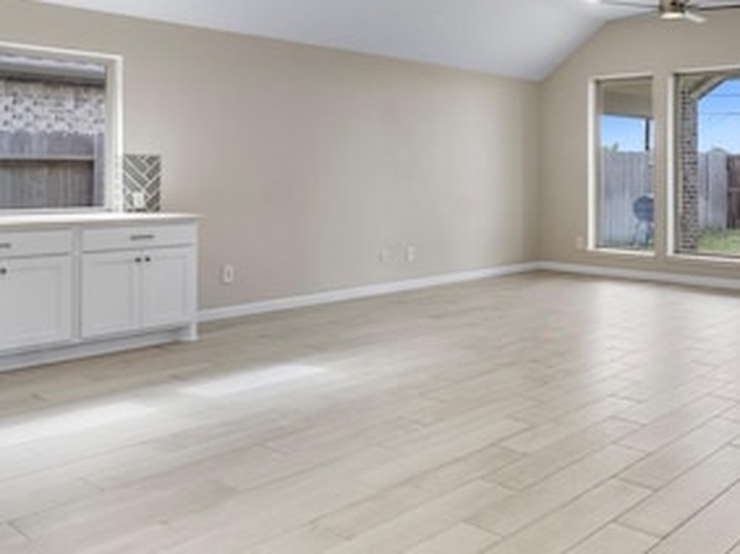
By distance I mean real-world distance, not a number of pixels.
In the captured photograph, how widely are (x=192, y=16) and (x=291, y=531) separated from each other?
4.63m

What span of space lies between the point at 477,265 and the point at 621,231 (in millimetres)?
1758

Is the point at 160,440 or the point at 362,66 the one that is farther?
the point at 362,66

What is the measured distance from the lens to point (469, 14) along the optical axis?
23.5 ft

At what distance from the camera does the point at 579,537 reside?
8.28 ft

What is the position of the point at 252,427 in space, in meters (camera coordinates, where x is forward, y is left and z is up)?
(3.83, 0.51, -0.68)

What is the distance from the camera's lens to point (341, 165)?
7.37 m

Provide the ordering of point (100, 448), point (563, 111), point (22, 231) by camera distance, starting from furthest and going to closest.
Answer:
1. point (563, 111)
2. point (22, 231)
3. point (100, 448)

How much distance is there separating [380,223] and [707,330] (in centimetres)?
343

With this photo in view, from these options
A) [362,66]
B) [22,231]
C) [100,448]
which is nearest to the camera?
[100,448]

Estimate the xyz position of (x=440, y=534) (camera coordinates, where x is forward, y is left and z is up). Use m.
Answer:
(2.62, -0.25, -0.84)

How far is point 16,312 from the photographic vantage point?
16.6ft

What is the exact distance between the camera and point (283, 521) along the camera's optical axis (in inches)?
111

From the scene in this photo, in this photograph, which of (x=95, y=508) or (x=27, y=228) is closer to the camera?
(x=95, y=508)

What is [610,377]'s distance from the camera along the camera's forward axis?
4367mm

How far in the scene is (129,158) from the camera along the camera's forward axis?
19.9 ft

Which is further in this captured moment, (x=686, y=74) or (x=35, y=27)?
(x=686, y=74)

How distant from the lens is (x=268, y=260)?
22.7 feet

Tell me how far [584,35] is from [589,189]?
180cm

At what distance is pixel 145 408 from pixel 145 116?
2761mm

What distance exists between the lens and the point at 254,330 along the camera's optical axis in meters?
6.11

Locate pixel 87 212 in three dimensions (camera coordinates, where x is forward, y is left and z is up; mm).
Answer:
(6082, 2028, 509)

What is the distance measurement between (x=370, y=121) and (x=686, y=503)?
551cm
